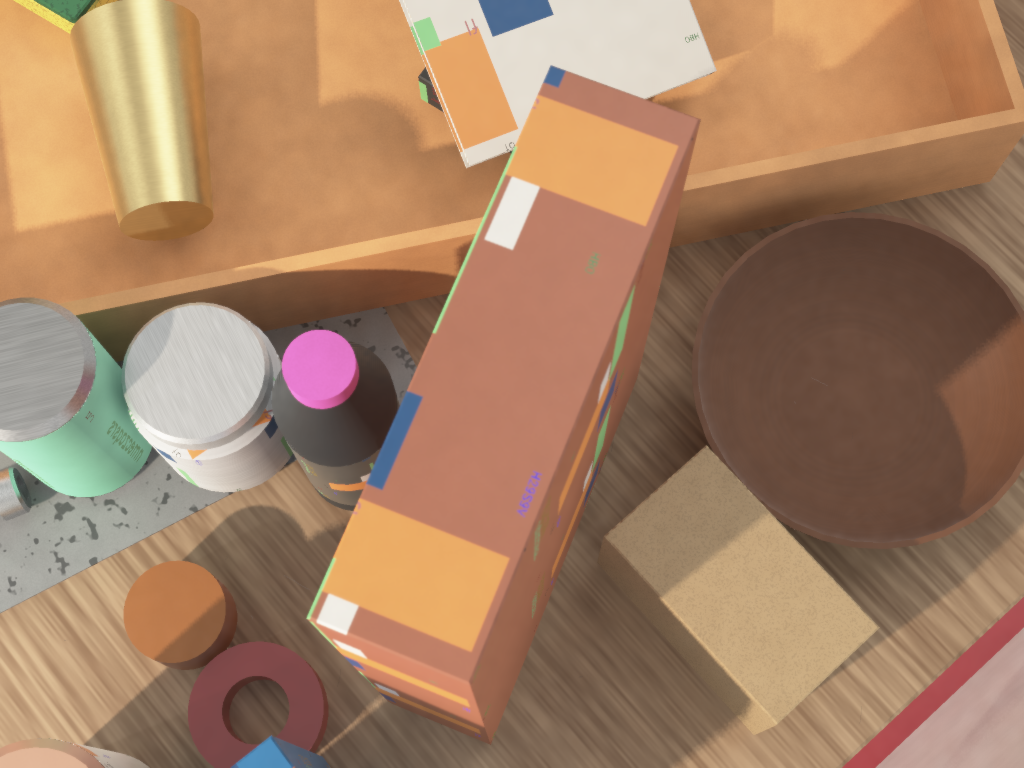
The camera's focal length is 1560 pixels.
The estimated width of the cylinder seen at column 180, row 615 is 2.1 inches.
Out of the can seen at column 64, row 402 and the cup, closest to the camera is the can.
